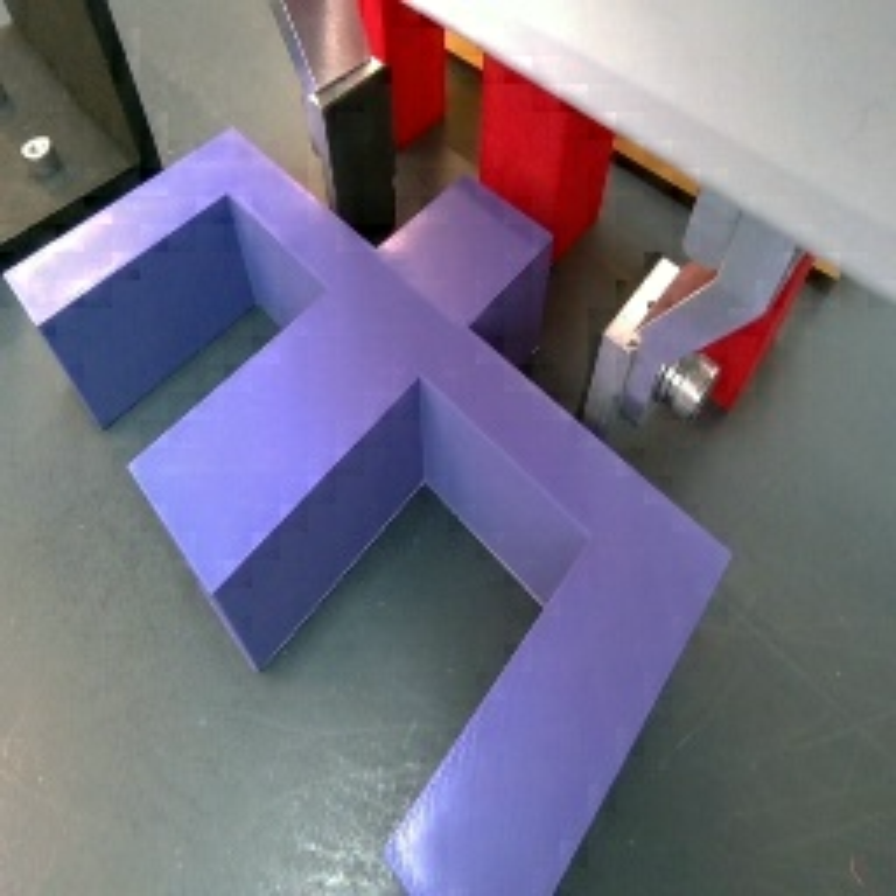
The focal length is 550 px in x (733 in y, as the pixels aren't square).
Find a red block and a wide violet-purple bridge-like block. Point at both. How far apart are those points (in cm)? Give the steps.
Red block: pixel (547, 159), depth ≈ 15.4 cm
Wide violet-purple bridge-like block: pixel (376, 390), depth ≈ 11.4 cm
Difference in the image plane ≈ 6.8 cm
Depth difference = 15.4 - 11.4 = 4.0 cm
Total distance = √(difference in the image plane² + depth difference²) = √(6.8² + 4.0²) = 7.9 cm
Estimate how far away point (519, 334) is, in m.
0.146
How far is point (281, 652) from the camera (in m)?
0.120
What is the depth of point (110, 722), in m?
0.114
